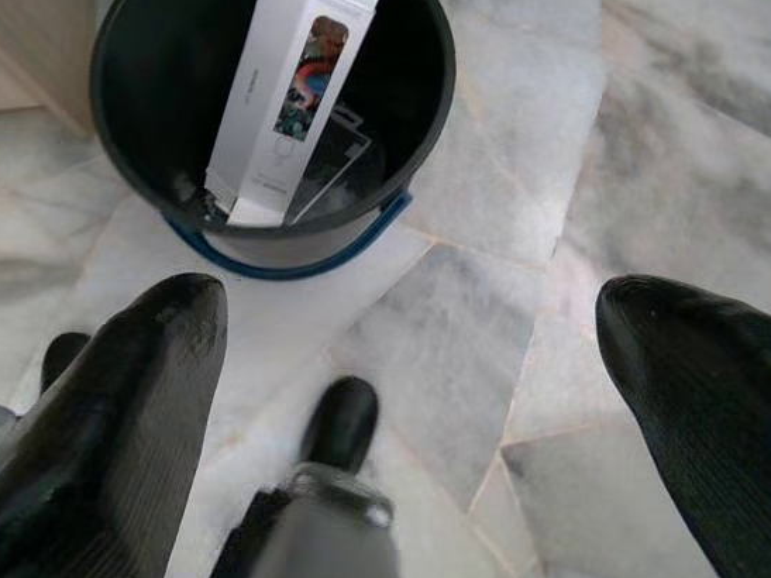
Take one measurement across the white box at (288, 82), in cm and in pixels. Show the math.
Real size: about 9.6 cm
Edges: (237, 69), (336, 95)
Size in pixels = sqrt((336 - 237)^2 + (95 - 69)^2) = 102 px
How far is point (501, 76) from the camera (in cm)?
72.2
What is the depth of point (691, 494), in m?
0.08
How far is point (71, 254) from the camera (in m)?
0.68
